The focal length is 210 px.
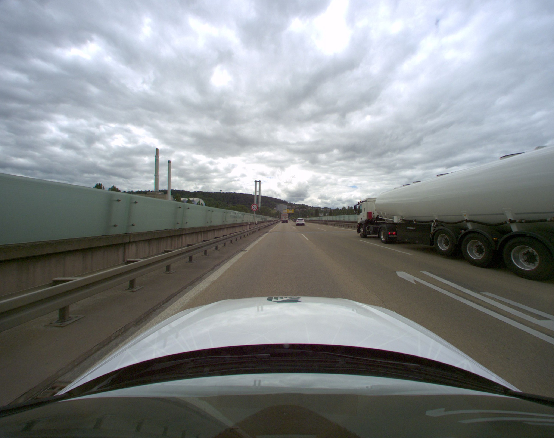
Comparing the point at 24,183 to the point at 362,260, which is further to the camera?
the point at 362,260

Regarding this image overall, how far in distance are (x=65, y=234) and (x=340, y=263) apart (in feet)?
22.7

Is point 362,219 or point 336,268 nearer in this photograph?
point 336,268

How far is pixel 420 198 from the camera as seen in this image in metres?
9.15

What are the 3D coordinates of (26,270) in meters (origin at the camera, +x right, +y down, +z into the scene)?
(-4.04, 0.83, 3.29)

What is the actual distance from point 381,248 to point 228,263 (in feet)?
24.7

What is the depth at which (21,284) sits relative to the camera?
3223mm

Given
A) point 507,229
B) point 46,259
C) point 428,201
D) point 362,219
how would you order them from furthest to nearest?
point 362,219 → point 428,201 → point 507,229 → point 46,259

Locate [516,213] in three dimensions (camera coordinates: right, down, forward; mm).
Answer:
(6286, -98, 5529)

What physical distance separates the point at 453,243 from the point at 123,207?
1056 centimetres

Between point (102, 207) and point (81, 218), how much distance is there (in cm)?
58

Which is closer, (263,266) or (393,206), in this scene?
(263,266)

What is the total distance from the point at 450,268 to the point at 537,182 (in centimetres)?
285

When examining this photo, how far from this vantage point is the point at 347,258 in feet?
25.8

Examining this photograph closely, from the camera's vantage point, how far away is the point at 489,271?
19.1 ft

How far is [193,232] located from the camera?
9331 millimetres

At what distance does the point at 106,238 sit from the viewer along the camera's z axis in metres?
4.63

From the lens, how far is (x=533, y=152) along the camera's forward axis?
5382 millimetres

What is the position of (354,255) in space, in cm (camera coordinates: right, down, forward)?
(302, 153, 854)

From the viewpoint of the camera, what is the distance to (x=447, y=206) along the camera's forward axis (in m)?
7.64

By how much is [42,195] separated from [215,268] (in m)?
4.12

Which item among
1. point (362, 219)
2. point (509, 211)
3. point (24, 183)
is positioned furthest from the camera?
point (362, 219)

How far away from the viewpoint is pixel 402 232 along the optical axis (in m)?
11.1
